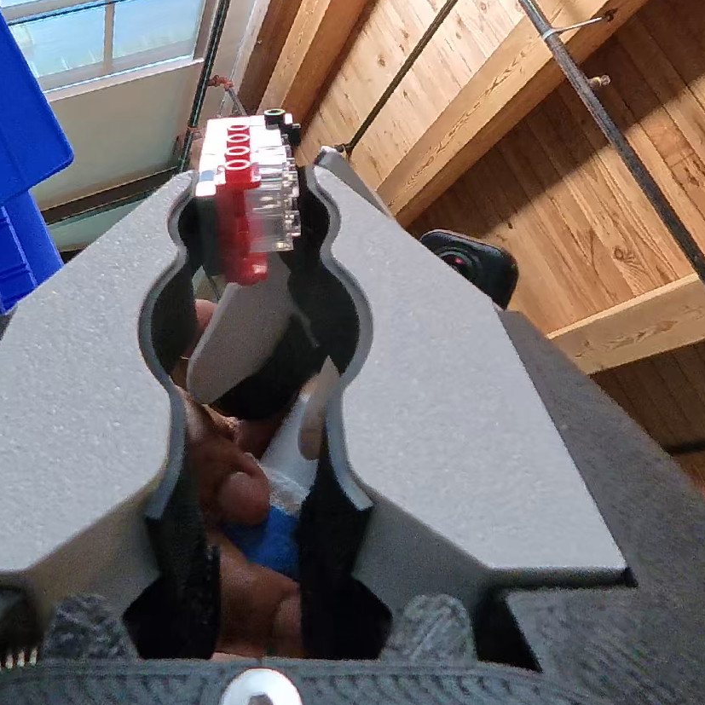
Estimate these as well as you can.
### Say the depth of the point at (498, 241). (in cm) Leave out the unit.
392.8

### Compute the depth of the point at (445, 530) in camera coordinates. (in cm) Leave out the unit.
7.2

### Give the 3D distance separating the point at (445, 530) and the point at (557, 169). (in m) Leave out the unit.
3.556

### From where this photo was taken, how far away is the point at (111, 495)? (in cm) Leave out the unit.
7.0

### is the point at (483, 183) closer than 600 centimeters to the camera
Yes

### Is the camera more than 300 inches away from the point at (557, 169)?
No

